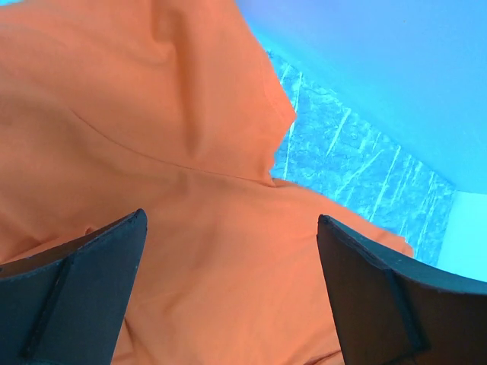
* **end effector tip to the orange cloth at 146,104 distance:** 98 mm
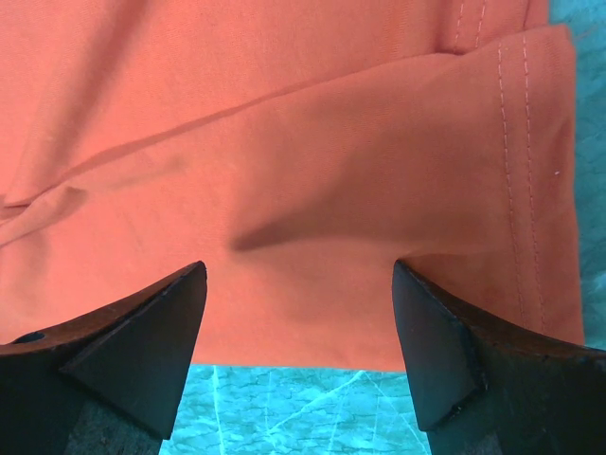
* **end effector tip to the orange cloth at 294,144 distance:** 50 mm
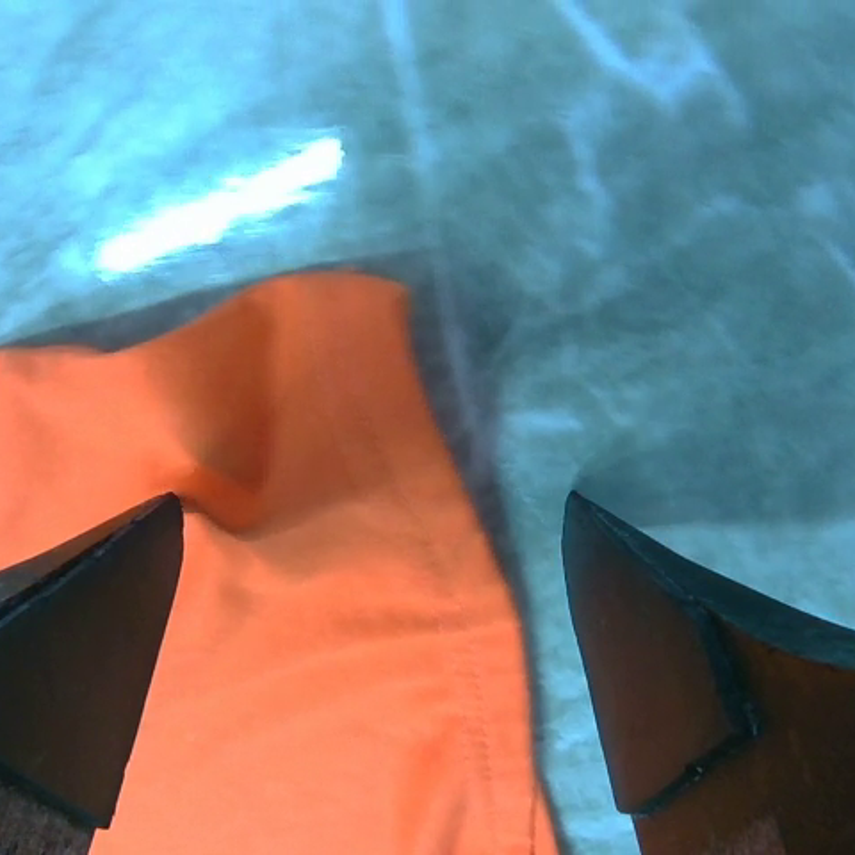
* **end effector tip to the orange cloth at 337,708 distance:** 83 mm
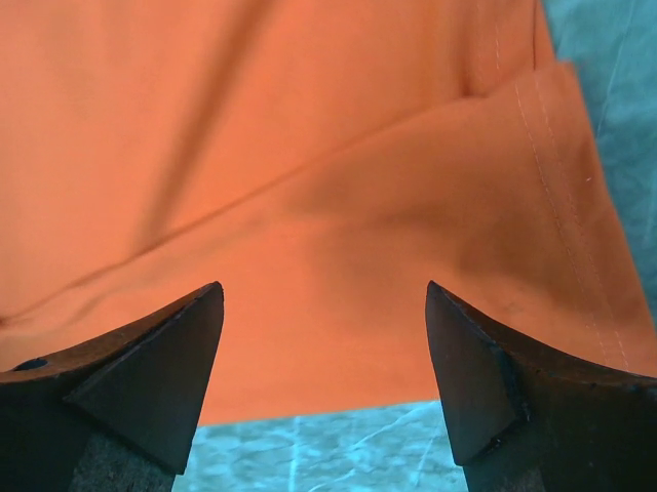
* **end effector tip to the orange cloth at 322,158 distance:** 60 mm
